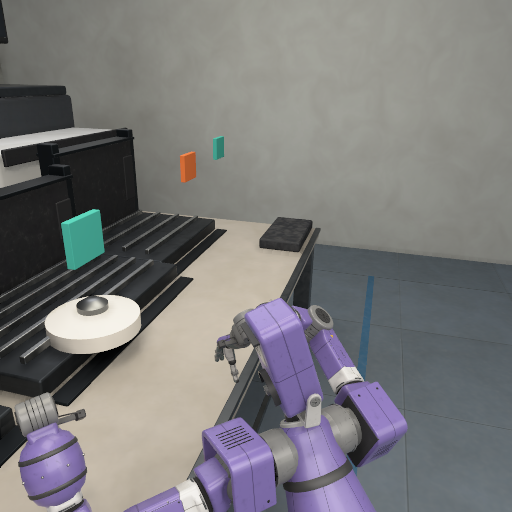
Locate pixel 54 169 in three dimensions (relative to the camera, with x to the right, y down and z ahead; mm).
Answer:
(-1071, -460, 2400)

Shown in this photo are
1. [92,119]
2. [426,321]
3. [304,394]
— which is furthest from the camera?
[92,119]

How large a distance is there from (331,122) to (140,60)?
2369 mm

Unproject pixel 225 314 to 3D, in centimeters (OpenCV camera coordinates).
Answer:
(-14.3, 27.5, 211.9)

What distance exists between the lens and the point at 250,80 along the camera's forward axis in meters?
5.058

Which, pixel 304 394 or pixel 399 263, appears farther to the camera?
pixel 399 263

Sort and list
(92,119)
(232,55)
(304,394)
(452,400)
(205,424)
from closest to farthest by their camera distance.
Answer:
(304,394), (205,424), (452,400), (232,55), (92,119)

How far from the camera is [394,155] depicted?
4926mm

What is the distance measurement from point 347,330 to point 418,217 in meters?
2.089

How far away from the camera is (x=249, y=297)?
2.287 m

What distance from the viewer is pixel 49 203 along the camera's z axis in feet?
7.583

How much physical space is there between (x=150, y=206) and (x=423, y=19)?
12.444 ft

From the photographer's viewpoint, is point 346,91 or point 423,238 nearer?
point 346,91

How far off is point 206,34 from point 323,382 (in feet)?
13.086

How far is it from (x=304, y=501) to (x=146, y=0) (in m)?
5.459

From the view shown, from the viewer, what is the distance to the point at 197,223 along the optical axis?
10.340 ft

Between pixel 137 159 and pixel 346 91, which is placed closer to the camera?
pixel 346 91

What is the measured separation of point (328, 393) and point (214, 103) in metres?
3.677

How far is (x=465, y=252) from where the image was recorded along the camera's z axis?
5.085 meters

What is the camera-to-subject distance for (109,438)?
4.547 ft

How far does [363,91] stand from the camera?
4.784 meters

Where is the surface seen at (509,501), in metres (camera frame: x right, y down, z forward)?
(1.228, 1.189, 2.186)

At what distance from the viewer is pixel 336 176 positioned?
517.5cm
